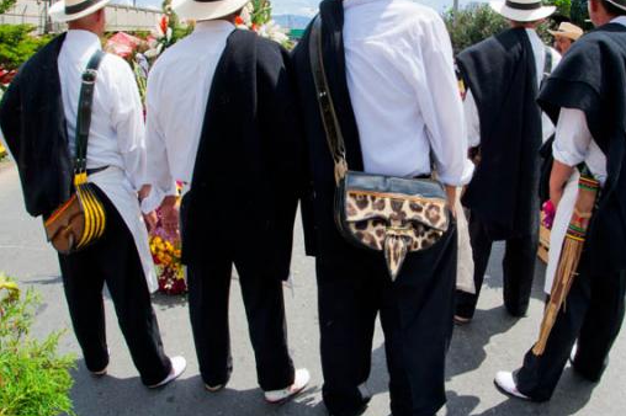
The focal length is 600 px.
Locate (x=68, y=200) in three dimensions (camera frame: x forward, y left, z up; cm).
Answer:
(274, 108, 4)

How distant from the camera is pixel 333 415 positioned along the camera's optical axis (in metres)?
2.85

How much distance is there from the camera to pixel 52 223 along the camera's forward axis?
2751 millimetres

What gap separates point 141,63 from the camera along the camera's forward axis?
561 cm

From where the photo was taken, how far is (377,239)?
2.24 metres

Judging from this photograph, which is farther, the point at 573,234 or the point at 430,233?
the point at 573,234

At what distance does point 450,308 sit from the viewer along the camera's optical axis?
2.61 meters

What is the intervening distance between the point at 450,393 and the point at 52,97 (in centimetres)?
239

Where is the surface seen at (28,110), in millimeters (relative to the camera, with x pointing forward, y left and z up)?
(2741, 1258, 440)

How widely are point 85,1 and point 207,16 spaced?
69 cm

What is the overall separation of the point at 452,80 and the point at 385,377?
1712 millimetres

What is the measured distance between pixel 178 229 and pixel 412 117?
5.00 ft

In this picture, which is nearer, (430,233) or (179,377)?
(430,233)

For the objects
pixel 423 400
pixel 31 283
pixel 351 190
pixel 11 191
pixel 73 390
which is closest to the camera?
pixel 351 190

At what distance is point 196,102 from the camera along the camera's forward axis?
262cm

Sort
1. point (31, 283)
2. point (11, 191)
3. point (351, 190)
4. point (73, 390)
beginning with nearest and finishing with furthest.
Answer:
point (351, 190) < point (73, 390) < point (31, 283) < point (11, 191)

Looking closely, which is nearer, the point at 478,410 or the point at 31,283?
the point at 478,410

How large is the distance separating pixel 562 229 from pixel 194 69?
185cm

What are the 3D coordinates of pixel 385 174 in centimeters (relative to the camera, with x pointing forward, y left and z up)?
(236, -29, 14)

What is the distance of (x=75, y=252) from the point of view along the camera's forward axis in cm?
301

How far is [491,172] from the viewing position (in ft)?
10.8

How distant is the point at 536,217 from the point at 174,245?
91.7 inches

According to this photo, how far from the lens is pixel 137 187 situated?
9.72ft
